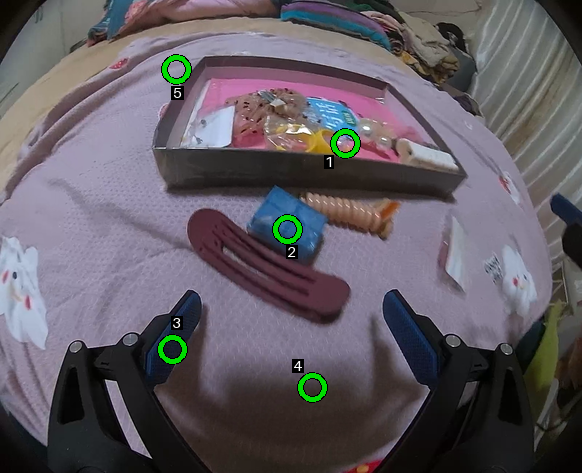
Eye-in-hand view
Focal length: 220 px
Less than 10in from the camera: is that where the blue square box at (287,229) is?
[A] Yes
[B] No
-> A
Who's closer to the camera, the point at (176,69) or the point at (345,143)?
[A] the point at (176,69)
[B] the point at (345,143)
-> B
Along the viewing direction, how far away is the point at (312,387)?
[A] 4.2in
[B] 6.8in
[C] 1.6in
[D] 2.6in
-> A
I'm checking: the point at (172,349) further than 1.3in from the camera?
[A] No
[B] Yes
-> B
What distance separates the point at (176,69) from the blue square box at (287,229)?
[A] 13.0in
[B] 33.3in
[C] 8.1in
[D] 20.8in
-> A
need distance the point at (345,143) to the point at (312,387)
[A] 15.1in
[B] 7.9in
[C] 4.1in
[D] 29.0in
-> B
